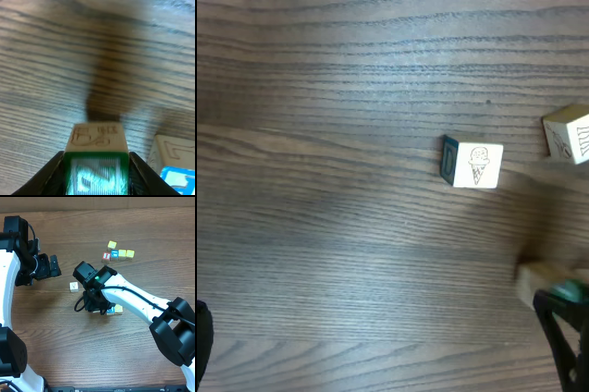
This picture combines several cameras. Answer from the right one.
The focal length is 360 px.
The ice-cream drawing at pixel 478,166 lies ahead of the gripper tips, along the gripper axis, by 5.5 in.
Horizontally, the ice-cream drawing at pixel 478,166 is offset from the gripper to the right.
